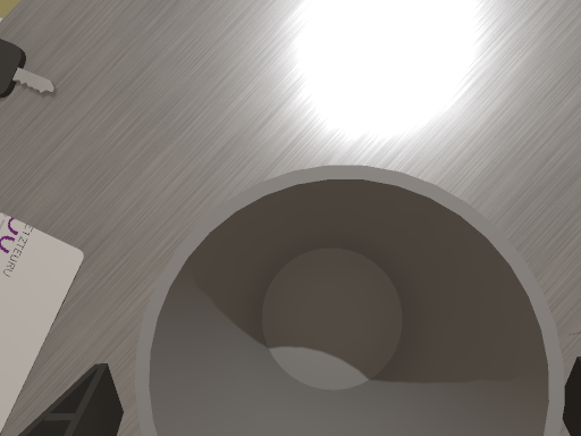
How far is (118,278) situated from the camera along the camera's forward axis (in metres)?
0.195

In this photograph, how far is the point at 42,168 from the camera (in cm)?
20.0

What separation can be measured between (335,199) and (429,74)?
0.350ft

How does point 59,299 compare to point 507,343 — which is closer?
point 507,343

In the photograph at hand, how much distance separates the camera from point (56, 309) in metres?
0.195

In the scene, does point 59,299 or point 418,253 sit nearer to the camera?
point 418,253

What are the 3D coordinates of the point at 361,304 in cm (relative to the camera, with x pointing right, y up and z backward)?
(2.8, -3.4, -18.4)

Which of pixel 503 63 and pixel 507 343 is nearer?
pixel 507 343

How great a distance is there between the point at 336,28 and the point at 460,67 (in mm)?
53

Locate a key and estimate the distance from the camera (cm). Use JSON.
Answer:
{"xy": [16, 72], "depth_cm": 20.1}

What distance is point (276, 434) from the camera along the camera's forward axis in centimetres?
14.0

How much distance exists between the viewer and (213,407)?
0.409 feet

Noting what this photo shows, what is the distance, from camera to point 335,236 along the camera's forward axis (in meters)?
0.163

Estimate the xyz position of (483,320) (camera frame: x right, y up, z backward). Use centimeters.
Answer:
(4.8, -2.6, -11.8)

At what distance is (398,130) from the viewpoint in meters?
0.193

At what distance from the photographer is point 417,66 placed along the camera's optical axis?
0.639 feet

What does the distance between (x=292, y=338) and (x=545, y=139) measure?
12.9cm

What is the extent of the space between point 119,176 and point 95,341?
2.69 inches
